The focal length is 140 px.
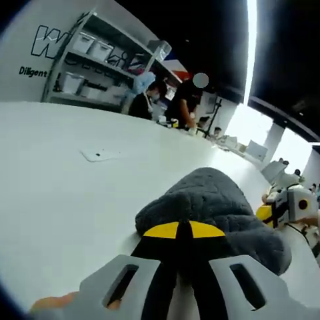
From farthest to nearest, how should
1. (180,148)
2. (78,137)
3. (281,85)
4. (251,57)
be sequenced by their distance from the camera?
(281,85), (251,57), (180,148), (78,137)

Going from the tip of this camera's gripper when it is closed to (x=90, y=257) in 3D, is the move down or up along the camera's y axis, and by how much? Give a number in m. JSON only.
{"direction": "down", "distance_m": 0.037}

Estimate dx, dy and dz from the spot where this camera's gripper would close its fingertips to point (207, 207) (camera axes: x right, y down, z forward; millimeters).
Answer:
(28, -3, 6)

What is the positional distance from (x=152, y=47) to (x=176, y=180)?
3.022 meters

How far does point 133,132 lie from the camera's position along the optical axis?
610mm

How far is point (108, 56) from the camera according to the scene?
2.017m

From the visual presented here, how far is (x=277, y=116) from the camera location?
4129mm

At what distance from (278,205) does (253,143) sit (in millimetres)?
5703

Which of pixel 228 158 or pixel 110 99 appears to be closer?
pixel 228 158

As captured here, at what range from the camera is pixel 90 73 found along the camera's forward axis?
1974 millimetres

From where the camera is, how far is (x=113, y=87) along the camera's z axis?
2.115 m

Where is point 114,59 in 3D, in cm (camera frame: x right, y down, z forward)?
(-97.7, -195.3, 216.7)

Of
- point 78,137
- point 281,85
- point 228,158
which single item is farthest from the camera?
point 281,85

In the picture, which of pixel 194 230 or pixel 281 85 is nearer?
pixel 194 230

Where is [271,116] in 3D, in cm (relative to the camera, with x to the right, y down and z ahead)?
(458.0, -185.4, 434.9)

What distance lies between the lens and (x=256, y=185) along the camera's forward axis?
55.8 centimetres

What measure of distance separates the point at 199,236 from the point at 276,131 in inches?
258.35

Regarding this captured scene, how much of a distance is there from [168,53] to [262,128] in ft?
15.851

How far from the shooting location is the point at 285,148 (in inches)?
165.37

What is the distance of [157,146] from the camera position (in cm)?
53.9

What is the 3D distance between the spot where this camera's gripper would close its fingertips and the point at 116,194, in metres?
0.112

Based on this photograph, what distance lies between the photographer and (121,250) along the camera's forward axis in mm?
118

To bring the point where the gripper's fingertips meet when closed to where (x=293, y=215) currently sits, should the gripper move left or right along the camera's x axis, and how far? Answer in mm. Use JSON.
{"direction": "right", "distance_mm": 260}

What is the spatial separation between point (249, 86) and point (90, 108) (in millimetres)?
3971

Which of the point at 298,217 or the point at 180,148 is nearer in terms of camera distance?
the point at 298,217

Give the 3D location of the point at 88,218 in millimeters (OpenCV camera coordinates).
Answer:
(-85, 65, 138)

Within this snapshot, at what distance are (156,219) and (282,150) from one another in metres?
6.572
